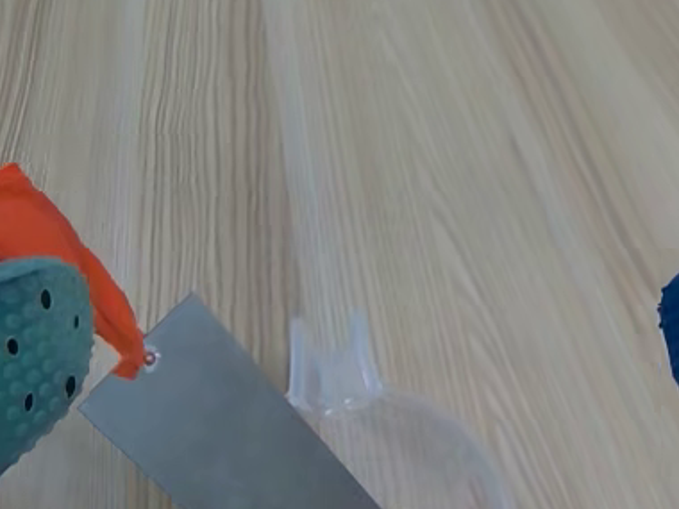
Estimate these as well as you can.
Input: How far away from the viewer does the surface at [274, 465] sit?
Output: Maybe 209 millimeters.
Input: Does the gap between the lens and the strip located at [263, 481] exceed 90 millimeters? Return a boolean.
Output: true
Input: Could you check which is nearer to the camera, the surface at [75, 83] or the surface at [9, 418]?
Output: The closer one is the surface at [9, 418].
